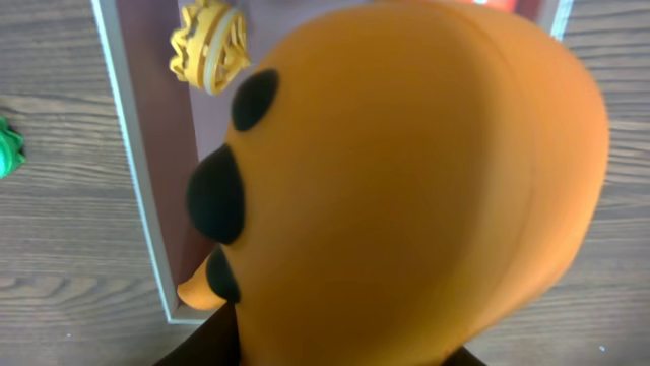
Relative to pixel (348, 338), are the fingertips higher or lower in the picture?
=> higher
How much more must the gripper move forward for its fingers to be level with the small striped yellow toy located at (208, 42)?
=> 4.5 in
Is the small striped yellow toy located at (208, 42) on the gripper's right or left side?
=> left
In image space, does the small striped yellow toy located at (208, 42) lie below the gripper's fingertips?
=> no
